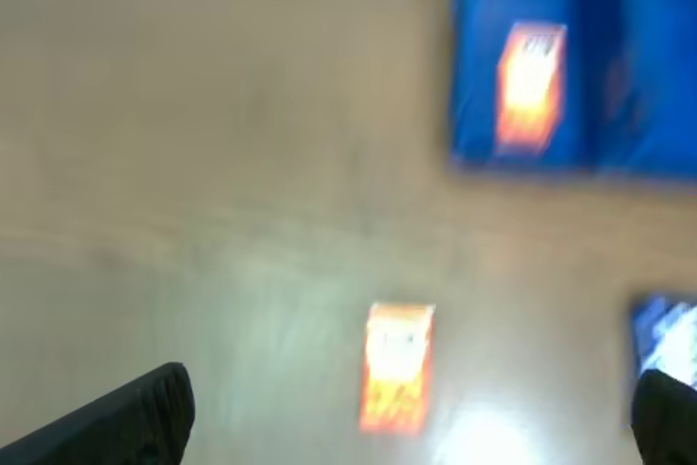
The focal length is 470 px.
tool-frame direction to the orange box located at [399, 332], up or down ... down
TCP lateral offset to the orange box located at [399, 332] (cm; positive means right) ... -1.2
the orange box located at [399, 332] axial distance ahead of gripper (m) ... 0.144
